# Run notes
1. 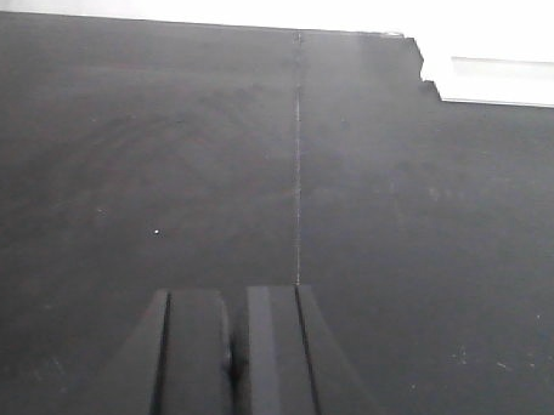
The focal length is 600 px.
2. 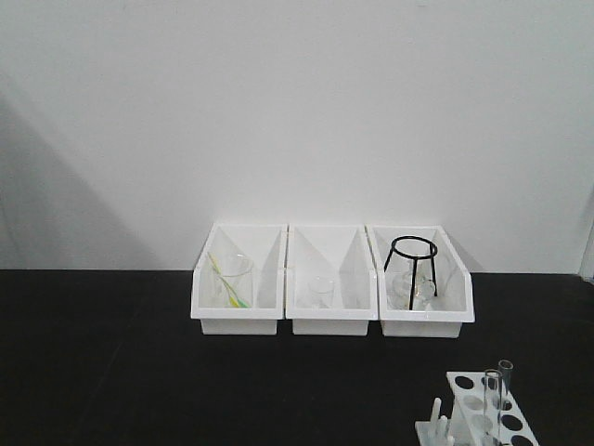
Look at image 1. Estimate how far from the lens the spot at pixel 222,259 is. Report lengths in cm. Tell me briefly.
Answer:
Around 37.1 cm.
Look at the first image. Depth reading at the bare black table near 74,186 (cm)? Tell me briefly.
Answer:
42.4 cm or so.
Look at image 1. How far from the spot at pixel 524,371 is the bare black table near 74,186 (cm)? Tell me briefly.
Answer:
Roughly 30.8 cm in a straight line.
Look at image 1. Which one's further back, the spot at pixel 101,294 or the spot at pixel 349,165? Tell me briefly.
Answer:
The spot at pixel 349,165 is farther.
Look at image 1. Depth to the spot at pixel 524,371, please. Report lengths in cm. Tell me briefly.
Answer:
About 31.7 cm.
